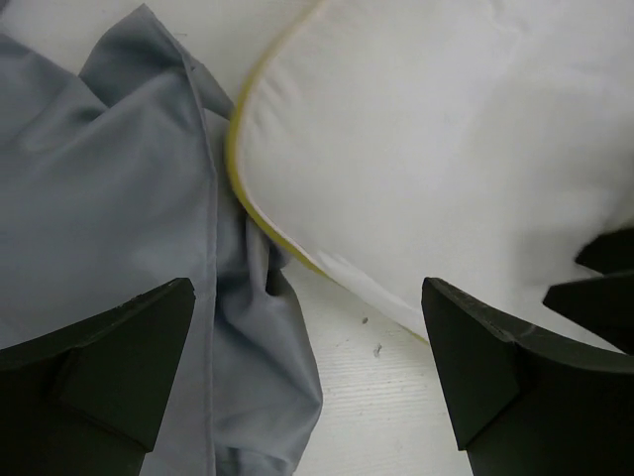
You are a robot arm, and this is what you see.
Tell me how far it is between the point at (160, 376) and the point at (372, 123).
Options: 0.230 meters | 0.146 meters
0.230 meters
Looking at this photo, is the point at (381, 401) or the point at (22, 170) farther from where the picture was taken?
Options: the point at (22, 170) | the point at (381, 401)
the point at (381, 401)
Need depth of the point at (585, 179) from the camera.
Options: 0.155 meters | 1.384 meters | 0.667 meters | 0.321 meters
0.321 meters
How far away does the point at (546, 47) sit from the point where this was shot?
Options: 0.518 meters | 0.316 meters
0.316 meters
